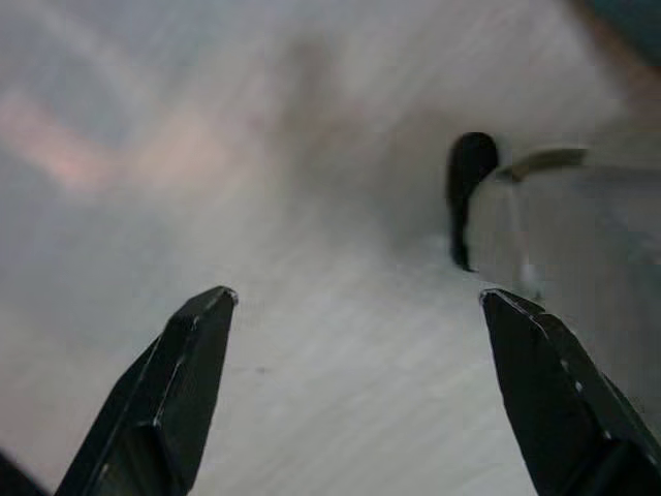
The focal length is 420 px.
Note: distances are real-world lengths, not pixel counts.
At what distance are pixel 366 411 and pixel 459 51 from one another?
0.552 metres

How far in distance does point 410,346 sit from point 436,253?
0.151 metres

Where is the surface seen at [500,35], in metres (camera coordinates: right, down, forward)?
(0.211, -0.263, 0.533)

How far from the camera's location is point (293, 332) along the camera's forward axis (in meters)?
0.675

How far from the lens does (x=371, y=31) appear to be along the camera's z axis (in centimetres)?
55.6

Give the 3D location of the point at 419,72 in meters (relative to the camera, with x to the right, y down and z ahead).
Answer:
(0.114, -0.226, 0.558)

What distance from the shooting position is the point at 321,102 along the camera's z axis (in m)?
0.588

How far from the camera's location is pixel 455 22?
1.769ft

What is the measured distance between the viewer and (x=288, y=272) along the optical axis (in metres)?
0.653

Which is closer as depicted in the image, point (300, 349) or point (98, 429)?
point (98, 429)

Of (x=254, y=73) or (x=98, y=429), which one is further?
(x=254, y=73)

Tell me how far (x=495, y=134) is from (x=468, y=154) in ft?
0.146

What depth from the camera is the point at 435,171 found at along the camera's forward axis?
580mm

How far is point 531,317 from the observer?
91mm

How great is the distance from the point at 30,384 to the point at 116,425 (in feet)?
3.381

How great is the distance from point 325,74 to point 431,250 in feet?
0.937

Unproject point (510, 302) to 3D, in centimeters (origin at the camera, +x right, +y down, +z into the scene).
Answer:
(4.4, 1.5, 10.4)

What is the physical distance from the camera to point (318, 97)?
587 millimetres

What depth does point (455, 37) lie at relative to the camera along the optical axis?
543mm

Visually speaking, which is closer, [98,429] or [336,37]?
[98,429]

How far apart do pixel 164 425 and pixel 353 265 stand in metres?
0.564
